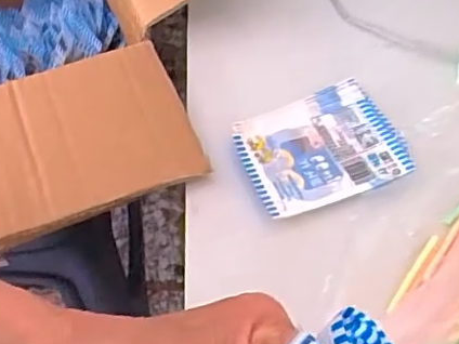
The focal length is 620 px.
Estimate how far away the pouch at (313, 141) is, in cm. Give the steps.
Edge pixels: (248, 180), (390, 121)
Actual size ≈ 10.4 cm
Size in pixels = sqrt((390 - 248)^2 + (180 - 121)^2) = 154 px
Distance = focal length * actual size / size in pixels = 620 * 10.4 / 154 = 41.9 cm
